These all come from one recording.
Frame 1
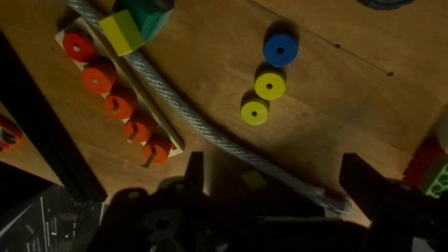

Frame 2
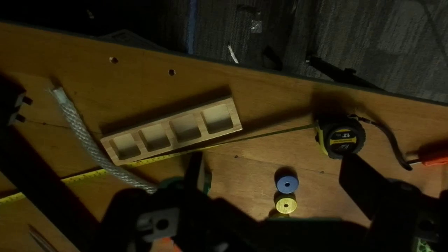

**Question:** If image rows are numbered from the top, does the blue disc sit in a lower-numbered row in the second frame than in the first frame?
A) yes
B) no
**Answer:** B) no

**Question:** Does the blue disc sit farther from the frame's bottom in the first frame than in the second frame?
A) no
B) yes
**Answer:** B) yes

